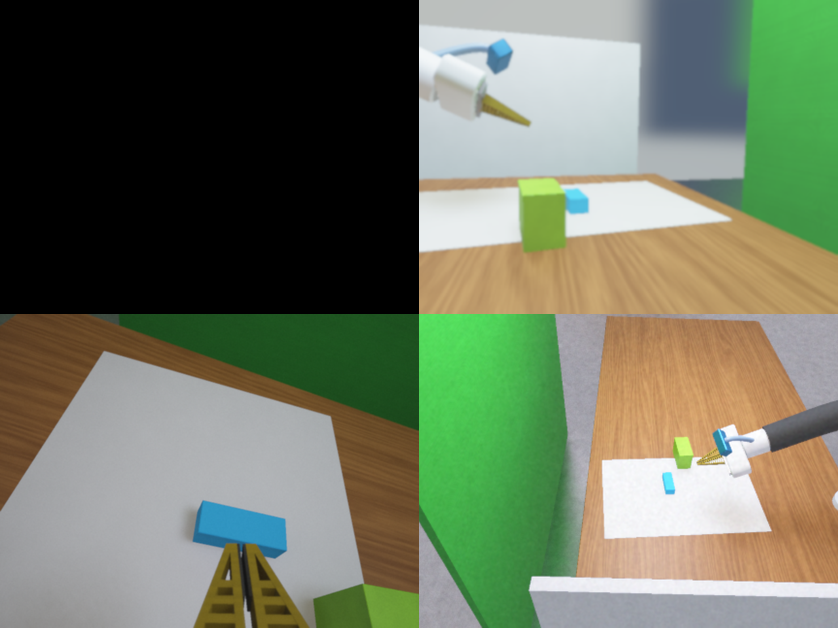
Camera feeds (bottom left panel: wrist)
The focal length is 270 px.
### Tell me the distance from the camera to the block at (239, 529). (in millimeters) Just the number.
209

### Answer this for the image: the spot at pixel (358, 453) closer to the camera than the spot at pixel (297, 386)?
yes

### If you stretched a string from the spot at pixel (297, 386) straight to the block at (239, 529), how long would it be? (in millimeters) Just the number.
565

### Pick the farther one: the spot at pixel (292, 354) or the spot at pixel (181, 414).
spot at pixel (292, 354)

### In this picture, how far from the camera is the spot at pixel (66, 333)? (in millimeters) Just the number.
324

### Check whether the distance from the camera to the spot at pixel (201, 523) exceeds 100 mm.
yes

